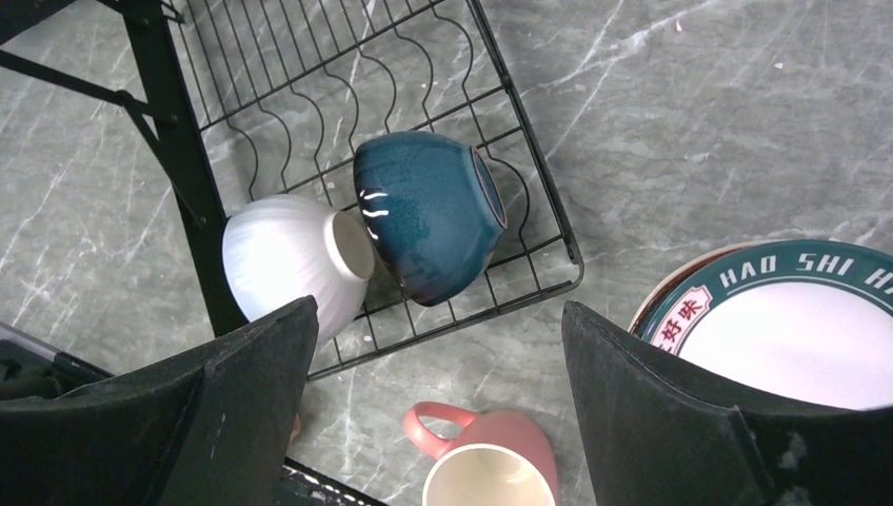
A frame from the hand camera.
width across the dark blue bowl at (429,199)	8.7 centimeters.
